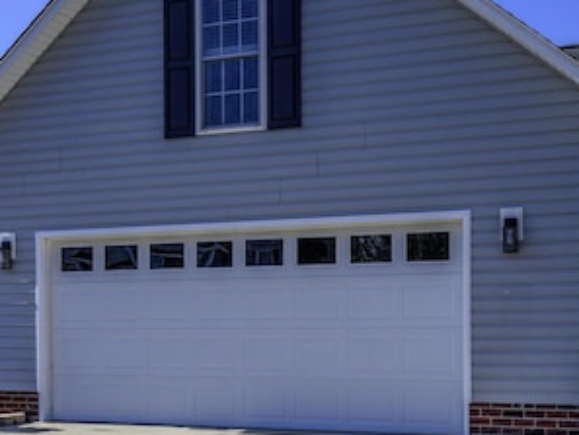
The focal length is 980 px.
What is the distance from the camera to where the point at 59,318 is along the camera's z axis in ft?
39.6

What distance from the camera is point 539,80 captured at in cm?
1008

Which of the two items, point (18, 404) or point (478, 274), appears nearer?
point (478, 274)

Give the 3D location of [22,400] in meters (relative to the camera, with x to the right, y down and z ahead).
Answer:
(-3.32, 2.28, 12.03)

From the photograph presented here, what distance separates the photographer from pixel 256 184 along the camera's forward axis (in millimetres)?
11083

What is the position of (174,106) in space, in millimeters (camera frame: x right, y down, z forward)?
(-1341, -1295, 11377)

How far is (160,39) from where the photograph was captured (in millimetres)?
11523

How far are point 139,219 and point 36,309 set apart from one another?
1.81 meters

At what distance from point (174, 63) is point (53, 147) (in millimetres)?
1873

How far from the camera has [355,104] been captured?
35.2ft

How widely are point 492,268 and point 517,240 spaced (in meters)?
0.39

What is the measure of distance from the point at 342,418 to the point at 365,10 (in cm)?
445

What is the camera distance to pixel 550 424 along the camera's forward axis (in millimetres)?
9934

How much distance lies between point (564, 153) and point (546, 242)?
0.91 meters

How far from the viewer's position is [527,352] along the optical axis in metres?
10.0

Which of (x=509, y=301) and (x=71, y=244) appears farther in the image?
(x=71, y=244)

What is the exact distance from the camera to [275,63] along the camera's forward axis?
11.0 metres

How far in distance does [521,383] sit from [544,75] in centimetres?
311

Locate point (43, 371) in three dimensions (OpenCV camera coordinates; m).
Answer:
(-3.04, 1.90, 11.99)

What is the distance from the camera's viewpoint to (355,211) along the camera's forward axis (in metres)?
10.7
